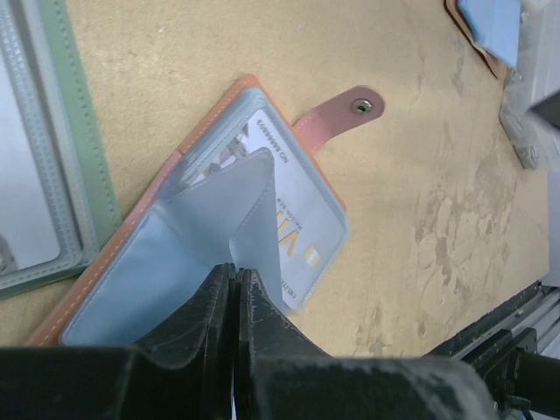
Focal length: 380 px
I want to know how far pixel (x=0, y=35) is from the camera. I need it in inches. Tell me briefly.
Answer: 4.1 in or so.
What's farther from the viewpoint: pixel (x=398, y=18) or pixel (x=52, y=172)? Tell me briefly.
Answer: It's pixel (x=398, y=18).
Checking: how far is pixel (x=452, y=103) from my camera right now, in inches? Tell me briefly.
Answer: Pixel (x=452, y=103) sits about 14.7 in away.
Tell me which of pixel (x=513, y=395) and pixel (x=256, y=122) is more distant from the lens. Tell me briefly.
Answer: It's pixel (x=513, y=395).
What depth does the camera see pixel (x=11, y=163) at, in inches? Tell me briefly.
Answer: Close to 4.1 in.
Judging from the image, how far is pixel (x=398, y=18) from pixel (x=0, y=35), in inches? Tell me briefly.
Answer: About 11.1 in apart.
